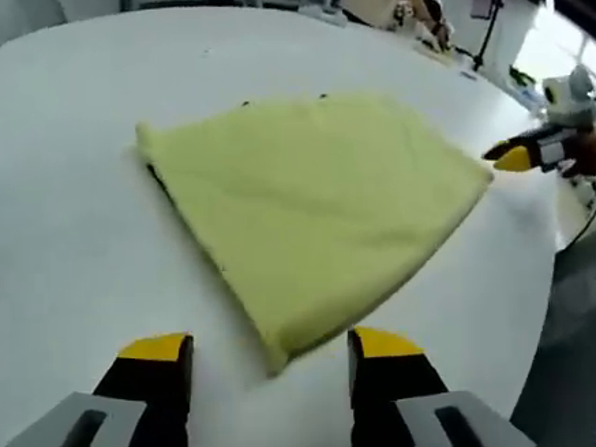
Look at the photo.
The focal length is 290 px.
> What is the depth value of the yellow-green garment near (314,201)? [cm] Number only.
21.0
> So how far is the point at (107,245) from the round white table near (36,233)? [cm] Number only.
5.8
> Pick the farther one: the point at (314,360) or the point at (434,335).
point at (434,335)
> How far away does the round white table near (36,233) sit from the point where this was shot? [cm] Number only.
13.2
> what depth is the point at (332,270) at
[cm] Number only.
17.2
